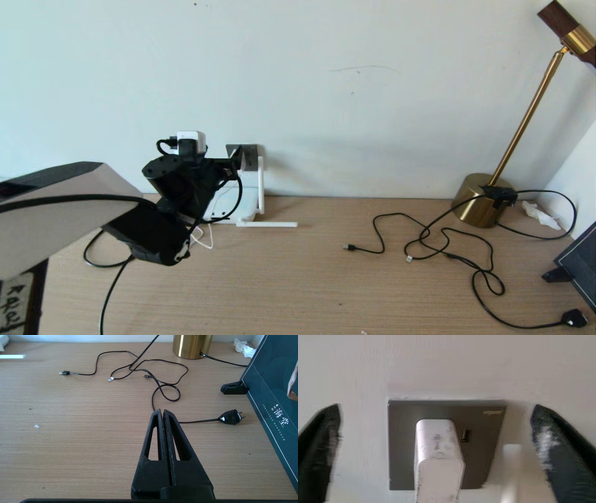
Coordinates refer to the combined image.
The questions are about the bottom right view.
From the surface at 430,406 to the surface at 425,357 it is 3.6 cm.
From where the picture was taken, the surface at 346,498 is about 25.3 cm away.
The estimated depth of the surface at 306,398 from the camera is 19.8 cm.
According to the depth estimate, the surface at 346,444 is 22.2 cm from the camera.
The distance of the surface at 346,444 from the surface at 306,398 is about 4.9 cm.
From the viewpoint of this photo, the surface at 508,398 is 23.4 cm away.
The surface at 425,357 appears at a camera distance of 20.6 cm.
